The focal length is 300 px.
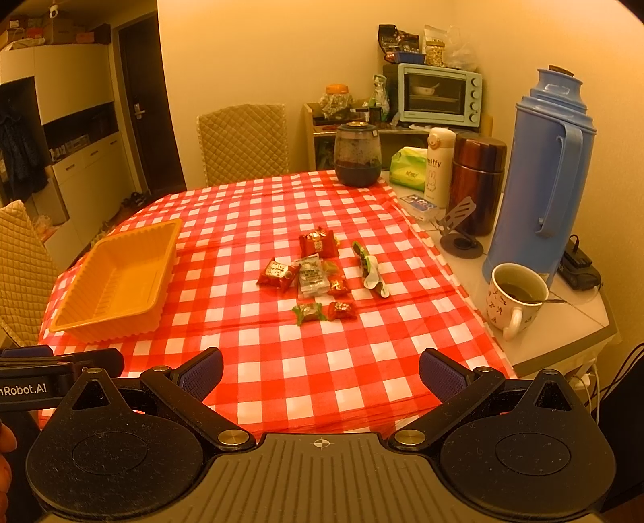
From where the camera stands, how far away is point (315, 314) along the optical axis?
40.9 cm

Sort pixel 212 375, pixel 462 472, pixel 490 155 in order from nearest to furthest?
pixel 462 472
pixel 212 375
pixel 490 155

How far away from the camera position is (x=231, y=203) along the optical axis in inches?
29.26

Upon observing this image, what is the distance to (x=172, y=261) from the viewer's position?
508 millimetres

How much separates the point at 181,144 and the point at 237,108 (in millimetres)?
479

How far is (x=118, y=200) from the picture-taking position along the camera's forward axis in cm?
260.2

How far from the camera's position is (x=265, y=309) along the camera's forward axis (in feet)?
1.432

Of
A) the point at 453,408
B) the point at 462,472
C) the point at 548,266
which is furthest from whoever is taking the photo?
the point at 548,266

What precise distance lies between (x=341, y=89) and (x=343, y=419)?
1.467m

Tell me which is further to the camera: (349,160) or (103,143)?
(103,143)

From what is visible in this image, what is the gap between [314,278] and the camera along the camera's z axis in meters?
0.456

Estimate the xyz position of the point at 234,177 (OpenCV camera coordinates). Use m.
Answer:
(-0.435, -0.501, 1.405)

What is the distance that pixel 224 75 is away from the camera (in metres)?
1.283

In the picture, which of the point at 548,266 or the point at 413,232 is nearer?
the point at 548,266

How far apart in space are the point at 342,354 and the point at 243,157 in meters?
1.275

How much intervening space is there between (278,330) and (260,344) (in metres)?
0.034

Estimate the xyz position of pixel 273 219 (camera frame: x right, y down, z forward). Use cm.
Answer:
(-10.6, -13.0, 66.0)

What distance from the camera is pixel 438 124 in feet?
4.171

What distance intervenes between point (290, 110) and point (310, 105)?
0.413 ft

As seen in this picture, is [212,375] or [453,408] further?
[212,375]

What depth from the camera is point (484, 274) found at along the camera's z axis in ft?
1.535

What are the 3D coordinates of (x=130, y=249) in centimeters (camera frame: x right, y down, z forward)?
(-40.6, -6.0, 54.5)

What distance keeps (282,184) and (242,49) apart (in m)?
1.047
